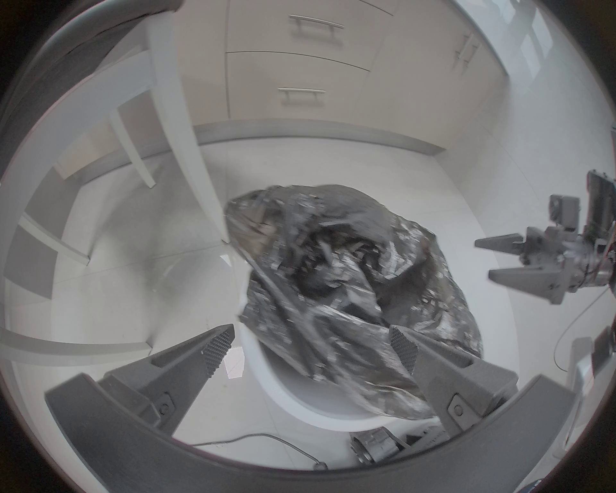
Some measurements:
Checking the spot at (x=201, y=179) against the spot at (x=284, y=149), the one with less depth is the spot at (x=201, y=179).
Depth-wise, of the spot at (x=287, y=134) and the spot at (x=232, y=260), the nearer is the spot at (x=232, y=260).
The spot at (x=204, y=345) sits 0.06 m from the camera.
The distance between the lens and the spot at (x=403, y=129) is 0.63 m.
